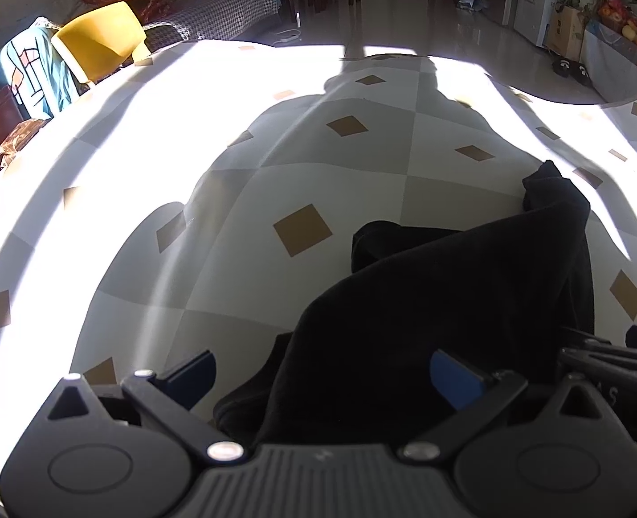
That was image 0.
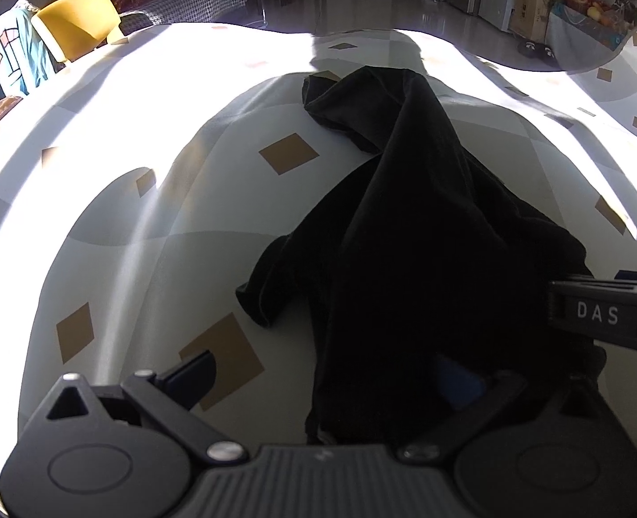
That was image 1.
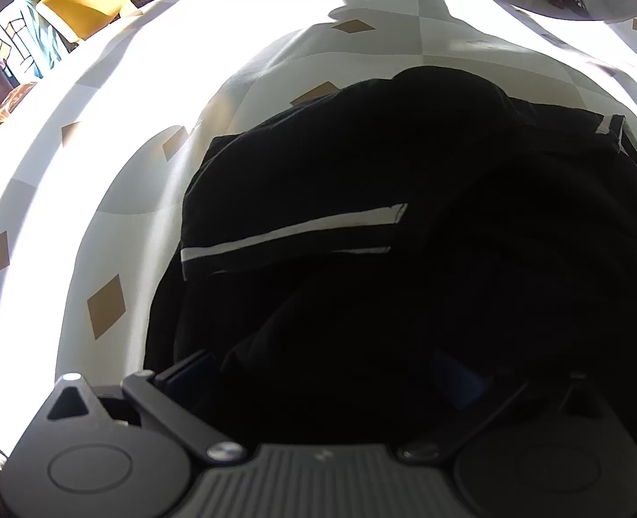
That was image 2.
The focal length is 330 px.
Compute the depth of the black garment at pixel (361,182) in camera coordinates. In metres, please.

0.132

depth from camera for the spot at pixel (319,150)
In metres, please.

0.135

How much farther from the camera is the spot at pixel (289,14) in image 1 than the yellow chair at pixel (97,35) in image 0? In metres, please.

1.322

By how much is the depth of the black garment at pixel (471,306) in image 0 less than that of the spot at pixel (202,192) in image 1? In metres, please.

0.096

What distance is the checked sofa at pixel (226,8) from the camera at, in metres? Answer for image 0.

1.112

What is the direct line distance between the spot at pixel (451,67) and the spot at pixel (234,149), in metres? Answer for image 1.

0.455

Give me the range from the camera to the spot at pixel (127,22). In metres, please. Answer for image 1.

0.685

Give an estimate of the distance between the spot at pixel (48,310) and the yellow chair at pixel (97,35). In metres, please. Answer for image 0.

0.658

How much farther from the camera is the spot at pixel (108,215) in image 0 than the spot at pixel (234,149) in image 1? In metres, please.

0.056

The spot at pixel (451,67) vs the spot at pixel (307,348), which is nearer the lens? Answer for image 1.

spot at pixel (307,348)

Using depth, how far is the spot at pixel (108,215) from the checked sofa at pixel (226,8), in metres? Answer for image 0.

1.295

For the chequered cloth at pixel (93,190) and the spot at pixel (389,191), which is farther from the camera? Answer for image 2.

chequered cloth at pixel (93,190)

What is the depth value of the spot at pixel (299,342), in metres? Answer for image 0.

0.182

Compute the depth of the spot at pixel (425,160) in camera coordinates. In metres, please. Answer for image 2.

0.125

